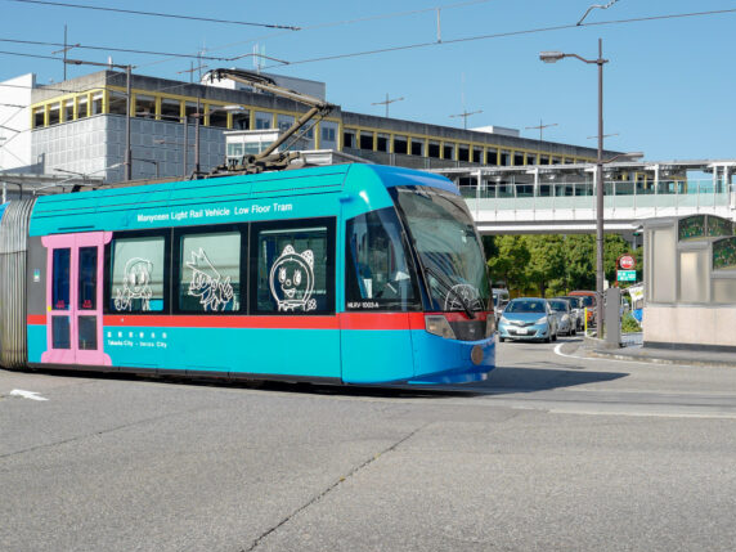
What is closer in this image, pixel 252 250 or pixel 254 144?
pixel 252 250

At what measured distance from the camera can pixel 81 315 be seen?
1742cm

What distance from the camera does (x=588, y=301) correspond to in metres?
52.8

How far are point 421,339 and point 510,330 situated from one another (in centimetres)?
2313

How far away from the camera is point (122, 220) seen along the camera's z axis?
1685 centimetres

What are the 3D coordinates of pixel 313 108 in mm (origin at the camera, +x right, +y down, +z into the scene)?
(-897, -2731, 18294)

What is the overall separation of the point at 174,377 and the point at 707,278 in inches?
555

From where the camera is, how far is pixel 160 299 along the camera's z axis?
16140 mm

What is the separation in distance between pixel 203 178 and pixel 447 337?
4700mm

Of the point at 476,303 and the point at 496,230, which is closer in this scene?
the point at 476,303

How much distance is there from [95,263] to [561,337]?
26824 mm

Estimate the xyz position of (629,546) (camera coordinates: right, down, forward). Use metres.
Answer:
(1.33, 1.38, 5.90)

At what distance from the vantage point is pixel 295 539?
5973mm

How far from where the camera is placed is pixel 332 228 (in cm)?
1413

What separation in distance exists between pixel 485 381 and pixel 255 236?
434 cm

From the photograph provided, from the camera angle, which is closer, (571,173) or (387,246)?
(387,246)

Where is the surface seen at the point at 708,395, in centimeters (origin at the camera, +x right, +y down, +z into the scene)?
(425, 150, 1457)

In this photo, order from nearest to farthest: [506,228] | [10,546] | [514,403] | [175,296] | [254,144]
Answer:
[10,546] → [514,403] → [175,296] → [506,228] → [254,144]

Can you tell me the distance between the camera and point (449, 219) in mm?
14674

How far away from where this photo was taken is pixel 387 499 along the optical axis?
7064mm

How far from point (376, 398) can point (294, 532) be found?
26.0 feet

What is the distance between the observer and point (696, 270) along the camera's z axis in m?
26.7

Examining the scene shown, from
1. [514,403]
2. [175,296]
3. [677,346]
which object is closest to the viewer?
[514,403]
